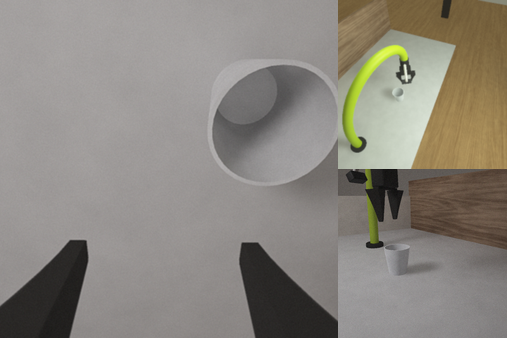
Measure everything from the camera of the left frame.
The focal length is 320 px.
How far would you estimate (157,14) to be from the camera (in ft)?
0.847

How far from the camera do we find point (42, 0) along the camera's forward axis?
0.254 m

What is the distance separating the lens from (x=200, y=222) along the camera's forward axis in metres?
0.351

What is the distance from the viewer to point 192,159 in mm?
317

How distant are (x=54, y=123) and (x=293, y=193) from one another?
247 millimetres

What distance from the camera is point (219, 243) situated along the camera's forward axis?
0.364m

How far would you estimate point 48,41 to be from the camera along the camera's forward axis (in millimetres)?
267

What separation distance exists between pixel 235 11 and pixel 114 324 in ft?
1.289

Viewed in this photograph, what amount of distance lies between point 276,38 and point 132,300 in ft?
1.100

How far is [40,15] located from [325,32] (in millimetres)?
231

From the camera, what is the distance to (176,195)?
336 mm

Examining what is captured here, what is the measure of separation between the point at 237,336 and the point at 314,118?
0.334 metres

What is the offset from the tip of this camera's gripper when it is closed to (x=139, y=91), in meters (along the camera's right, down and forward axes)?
(-0.024, -0.102, 0.154)

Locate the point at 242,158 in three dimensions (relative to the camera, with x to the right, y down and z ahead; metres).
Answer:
(0.056, -0.008, 0.247)

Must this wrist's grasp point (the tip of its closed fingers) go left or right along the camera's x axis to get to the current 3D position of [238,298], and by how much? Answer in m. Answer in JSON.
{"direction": "right", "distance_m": 0.088}

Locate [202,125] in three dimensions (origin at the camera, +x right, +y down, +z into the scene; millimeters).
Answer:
(31, -40, 301)

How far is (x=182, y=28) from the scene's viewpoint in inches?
10.36

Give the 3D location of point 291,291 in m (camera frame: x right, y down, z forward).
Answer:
(0.037, 0.037, 0.099)

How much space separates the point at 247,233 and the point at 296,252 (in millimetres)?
65

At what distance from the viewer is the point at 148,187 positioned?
1.087 ft

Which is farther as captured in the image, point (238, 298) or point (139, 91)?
point (238, 298)
